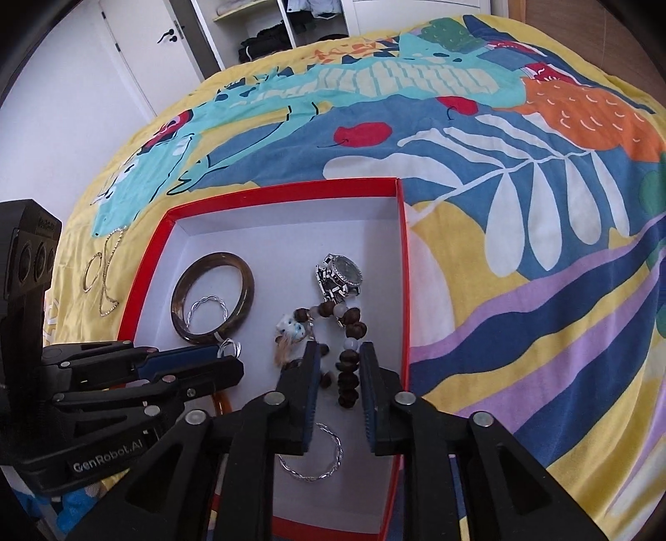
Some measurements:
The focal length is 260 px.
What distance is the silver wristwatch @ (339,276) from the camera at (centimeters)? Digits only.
15.4
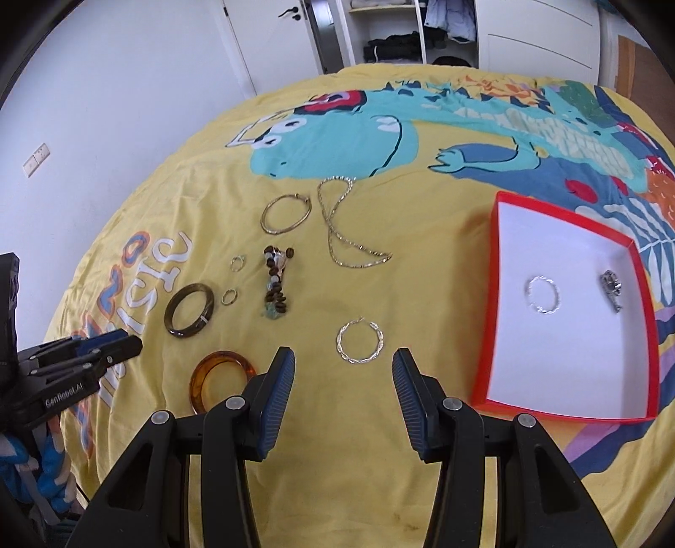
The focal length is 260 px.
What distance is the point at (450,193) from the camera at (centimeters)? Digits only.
28.0
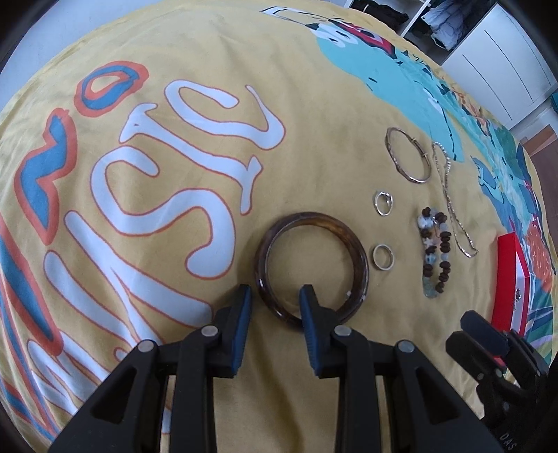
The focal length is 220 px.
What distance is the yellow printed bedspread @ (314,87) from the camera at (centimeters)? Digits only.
17.7
